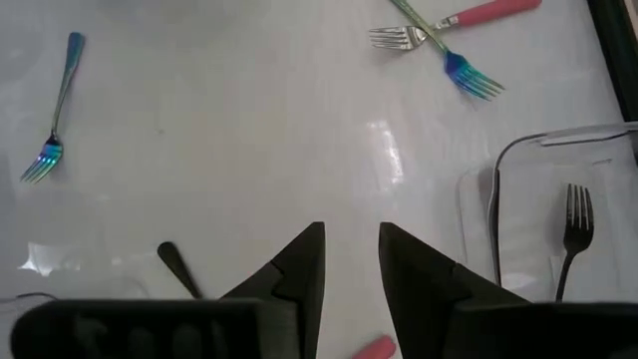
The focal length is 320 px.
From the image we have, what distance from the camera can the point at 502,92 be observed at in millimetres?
354

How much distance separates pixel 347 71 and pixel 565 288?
325 millimetres

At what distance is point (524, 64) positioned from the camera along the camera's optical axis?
35.6 cm

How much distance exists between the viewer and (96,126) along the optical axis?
0.374 meters

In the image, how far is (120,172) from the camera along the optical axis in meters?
0.366

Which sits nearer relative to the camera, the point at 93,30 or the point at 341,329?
the point at 341,329

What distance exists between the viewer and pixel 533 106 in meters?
0.349

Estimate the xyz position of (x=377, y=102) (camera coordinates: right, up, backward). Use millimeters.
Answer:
(59, 89, -360)

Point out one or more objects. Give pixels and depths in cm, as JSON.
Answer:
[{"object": "black fork", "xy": [572, 224], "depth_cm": 32.5}]

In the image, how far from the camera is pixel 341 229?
1.133 feet

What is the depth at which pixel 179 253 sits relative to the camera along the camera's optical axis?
352 mm

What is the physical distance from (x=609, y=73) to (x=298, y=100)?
1.122ft

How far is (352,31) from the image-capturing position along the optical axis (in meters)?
0.373

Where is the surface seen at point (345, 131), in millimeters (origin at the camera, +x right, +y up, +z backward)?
(23, 56, -358)

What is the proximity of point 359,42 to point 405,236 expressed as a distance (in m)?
0.331

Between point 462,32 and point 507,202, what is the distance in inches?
7.84
